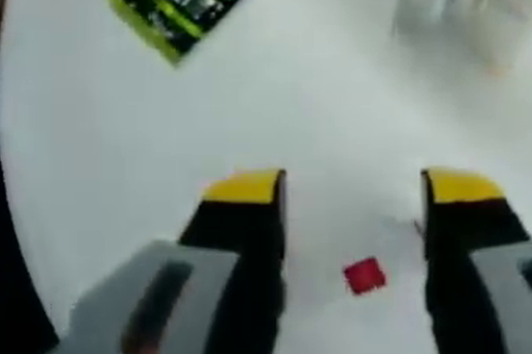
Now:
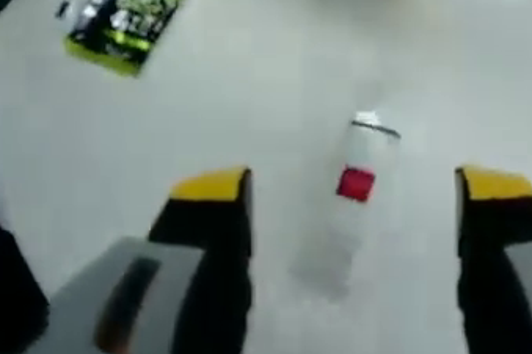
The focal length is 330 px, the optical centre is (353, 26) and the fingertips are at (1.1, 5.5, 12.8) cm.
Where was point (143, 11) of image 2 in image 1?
out of view
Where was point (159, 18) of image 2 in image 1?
[219, 1]
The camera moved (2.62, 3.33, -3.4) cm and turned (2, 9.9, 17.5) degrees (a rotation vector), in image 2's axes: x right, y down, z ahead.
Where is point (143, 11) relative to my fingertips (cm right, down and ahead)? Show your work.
In image 1: out of view, so can't triangulate
Depth by eye ≈ 24.8 cm
Right of the camera ≈ -18.6 cm
Down from the camera ≈ -1.3 cm
Offset = (right, down, depth) - fingertips = (-18.6, -1.3, 24.8) - (1.1, 5.5, 12.8) = (-19.7, -6.8, 12.0) cm
If I closed now, would that point be between the fingertips? no
